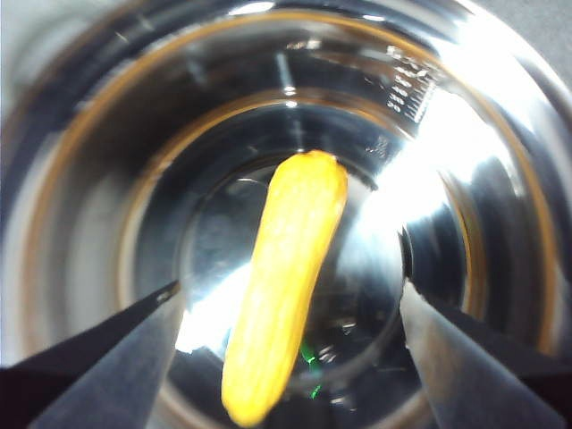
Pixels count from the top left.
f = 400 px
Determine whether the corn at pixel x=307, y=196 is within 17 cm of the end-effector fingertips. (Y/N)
Y
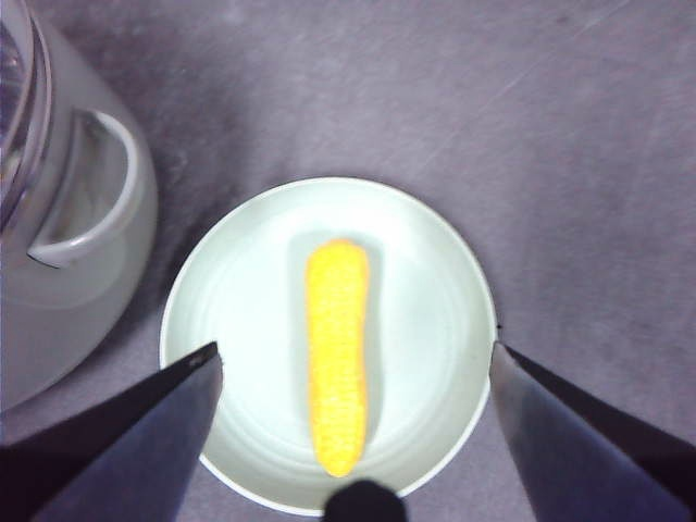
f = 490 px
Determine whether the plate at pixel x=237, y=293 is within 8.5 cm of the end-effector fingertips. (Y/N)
N
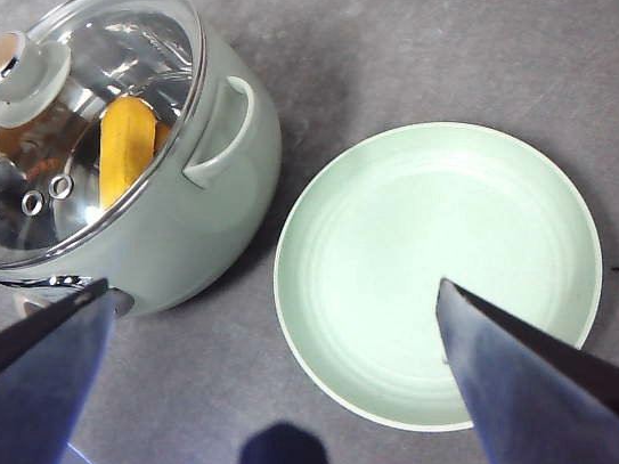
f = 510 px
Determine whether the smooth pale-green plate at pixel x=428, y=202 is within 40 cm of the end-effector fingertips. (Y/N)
Y
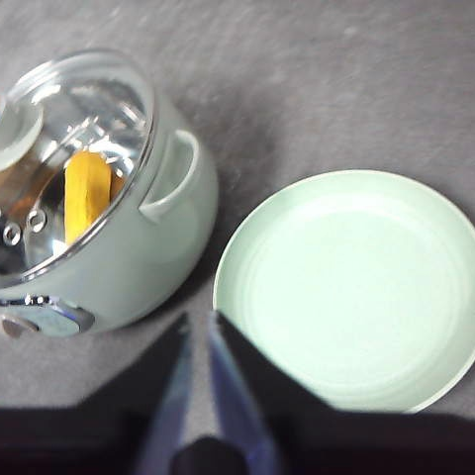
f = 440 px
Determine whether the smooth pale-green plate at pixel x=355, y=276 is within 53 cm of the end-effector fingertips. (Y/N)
Y
